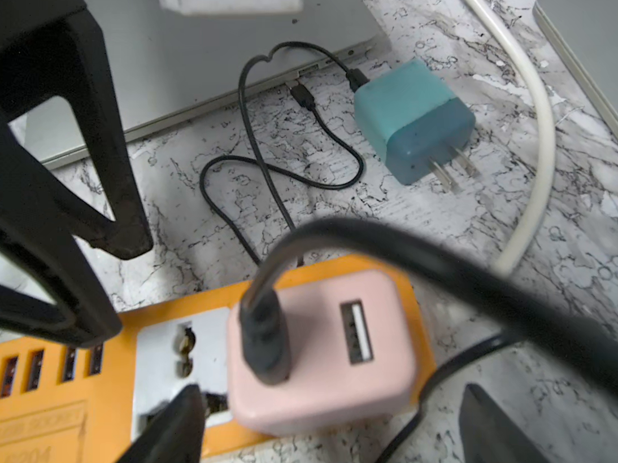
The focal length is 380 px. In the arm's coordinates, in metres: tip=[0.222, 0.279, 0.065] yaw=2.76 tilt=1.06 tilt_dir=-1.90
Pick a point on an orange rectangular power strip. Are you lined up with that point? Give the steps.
Orange rectangular power strip: at (54, 410)
Going straight down, the gripper lands at: (336, 411)
Offset right in the picture ≈ -0.095 m
Offset up in the picture ≈ 0.003 m
Picture right, in the arm's axes = (cos(yaw), sin(yaw)) = (cos(2.76), sin(2.76)) = (-0.928, 0.372)
Picture up, in the arm's axes = (-sin(yaw), cos(yaw)) = (-0.372, -0.928)
Move = offset right × picture right + offset up × picture up = -0.095 × (-0.928, 0.372) + 0.003 × (-0.372, -0.928) = (0.087, -0.038) m
New position = tip + move = (0.222, 0.279) + (0.087, -0.038) = (0.309, 0.241) m
Length of the move = √(0.087² + (-0.038)²) = 0.095 m
Lined up (within 0.02 m)? 0.095 ≥ 0.02, so no
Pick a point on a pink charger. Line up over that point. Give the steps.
Pink charger: at (352, 351)
Going straight down, the gripper lands at: (336, 411)
Offset right in the picture ≈ 0.005 m
Offset up in the picture ≈ 0.009 m
Picture right, in the arm's axes = (cos(yaw), sin(yaw)) = (cos(2.76), sin(2.76)) = (-0.928, 0.372)
Picture up, in the arm's axes = (-sin(yaw), cos(yaw)) = (-0.372, -0.928)
Move = offset right × picture right + offset up × picture up = 0.005 × (-0.928, 0.372) + 0.009 × (-0.372, -0.928) = (-0.008, -0.006) m
New position = tip + move = (0.222, 0.279) + (-0.008, -0.006) = (0.214, 0.273) m
Length of the move = √((-0.008)² + (-0.006)²) = 0.010 m
Lined up already (within 0.02 m)? 0.010 < 0.02, so yes
